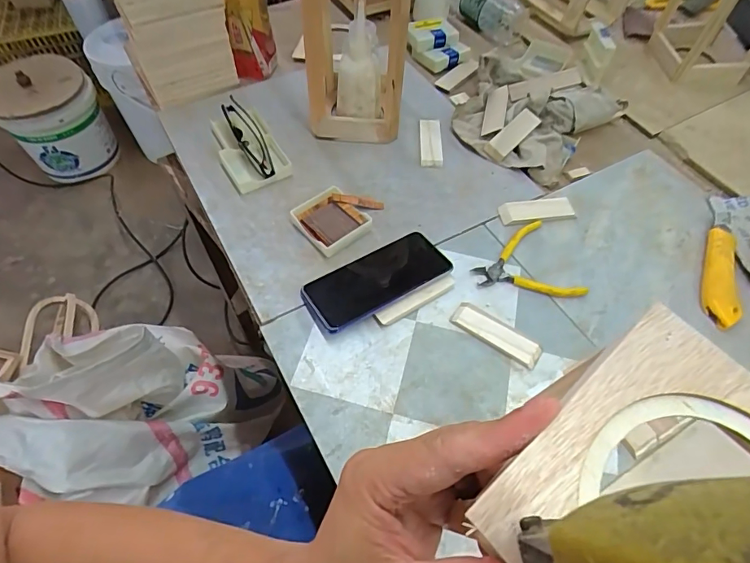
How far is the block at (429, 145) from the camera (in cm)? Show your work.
Opposite edges: (430, 119), (431, 166)
Physical size across the line of sight: about 6.7 cm
Apparent size = sqrt((431 - 430)^2 + (166 - 119)^2) = 47 px
Focal length: about 460 px
Distance = focal length * physical size / apparent size = 460 * 6.7 / 47 = 65.6 cm
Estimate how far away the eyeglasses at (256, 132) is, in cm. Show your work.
Opposite edges: (229, 96), (269, 178)
Physical size across the line of sight: about 12.2 cm
Apparent size = sqrt((269 - 229)^2 + (178 - 96)^2) = 91 px
Distance = focal length * physical size / apparent size = 460 * 12.2 / 91 = 61.7 cm
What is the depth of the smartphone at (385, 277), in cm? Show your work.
Opposite edges: (310, 314), (440, 251)
Physical size across the line of sight: about 16.4 cm
Apparent size = sqrt((440 - 310)^2 + (314 - 251)^2) = 144 px
Distance = focal length * physical size / apparent size = 460 * 16.4 / 144 = 52.4 cm
